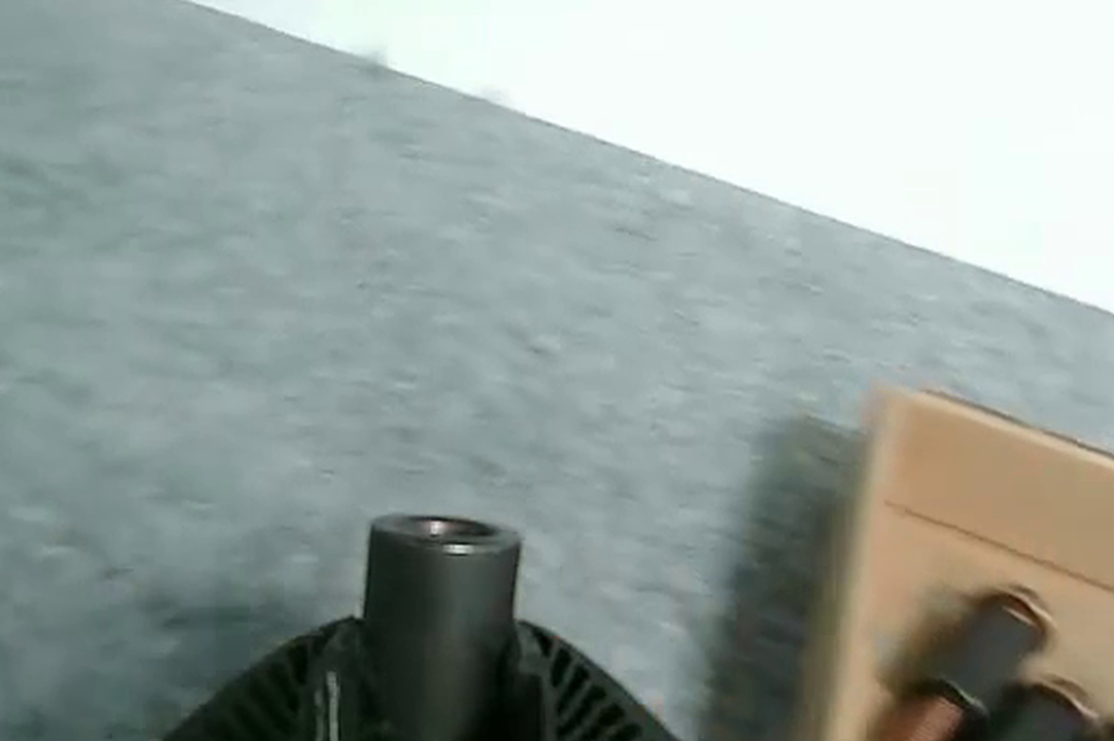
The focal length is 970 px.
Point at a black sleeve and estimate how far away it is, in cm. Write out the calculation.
Pixel: (434, 666)
Endpoints: (359, 667), (502, 683)
Size in pixels = √((502 - 359)² + (683 - 667)²) = 144 px
Real size ≈ 1.8 cm
Distance from the camera = focal length · real size / size in pixels = 970 · 1.8 / 144 = 12.1 cm
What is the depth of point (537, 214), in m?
0.397
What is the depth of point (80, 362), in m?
0.292
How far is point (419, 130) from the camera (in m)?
0.435
